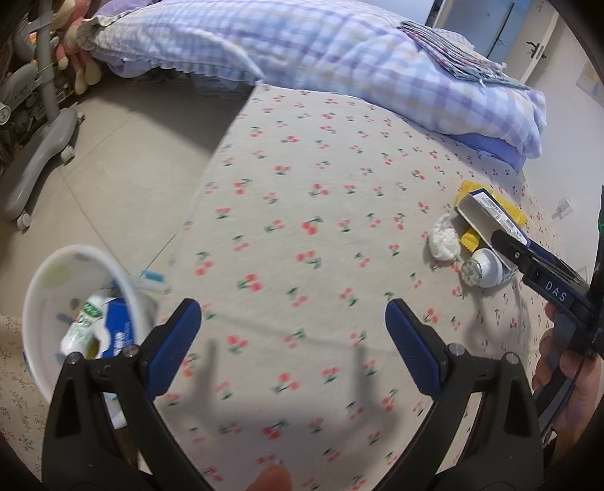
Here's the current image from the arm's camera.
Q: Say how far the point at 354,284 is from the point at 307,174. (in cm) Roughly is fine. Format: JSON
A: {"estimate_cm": 11}
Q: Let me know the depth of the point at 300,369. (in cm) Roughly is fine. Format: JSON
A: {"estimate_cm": 14}
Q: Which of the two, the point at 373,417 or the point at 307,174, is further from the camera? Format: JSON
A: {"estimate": "point at 307,174"}
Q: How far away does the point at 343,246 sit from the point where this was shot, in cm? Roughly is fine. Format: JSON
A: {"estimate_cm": 18}
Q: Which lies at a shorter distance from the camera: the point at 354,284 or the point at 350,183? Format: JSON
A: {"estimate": "point at 354,284"}
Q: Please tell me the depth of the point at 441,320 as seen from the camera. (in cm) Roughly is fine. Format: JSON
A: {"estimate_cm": 16}
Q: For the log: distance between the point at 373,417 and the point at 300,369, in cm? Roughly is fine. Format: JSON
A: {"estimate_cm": 7}
